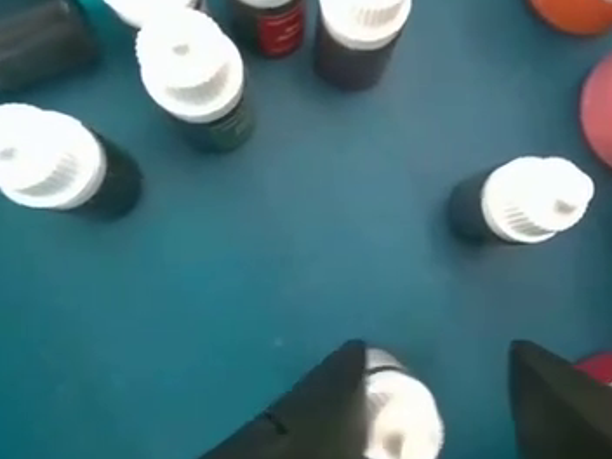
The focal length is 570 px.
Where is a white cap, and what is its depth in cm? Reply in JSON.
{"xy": [32, 150], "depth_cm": 9.6}
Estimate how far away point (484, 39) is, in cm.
15.1
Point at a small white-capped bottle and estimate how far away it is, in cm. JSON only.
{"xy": [192, 61], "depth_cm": 10.2}
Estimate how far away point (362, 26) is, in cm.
11.5
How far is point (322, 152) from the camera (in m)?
0.145
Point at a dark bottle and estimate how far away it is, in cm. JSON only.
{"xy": [9, 37], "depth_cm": 11.7}
